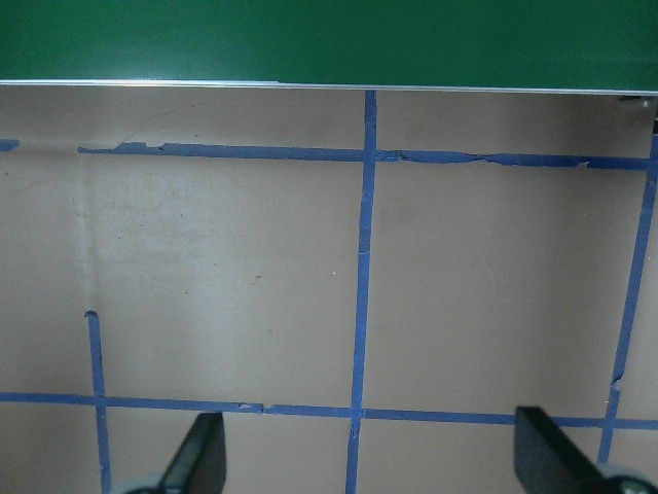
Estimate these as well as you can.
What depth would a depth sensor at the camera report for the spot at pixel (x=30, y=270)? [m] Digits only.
0.434
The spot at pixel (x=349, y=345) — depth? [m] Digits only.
0.441
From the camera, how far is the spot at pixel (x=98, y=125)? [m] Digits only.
0.405
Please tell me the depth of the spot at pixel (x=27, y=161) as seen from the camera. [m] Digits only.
0.413
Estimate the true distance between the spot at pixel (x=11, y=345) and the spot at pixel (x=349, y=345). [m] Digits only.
0.319
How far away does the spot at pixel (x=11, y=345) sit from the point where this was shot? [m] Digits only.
0.450
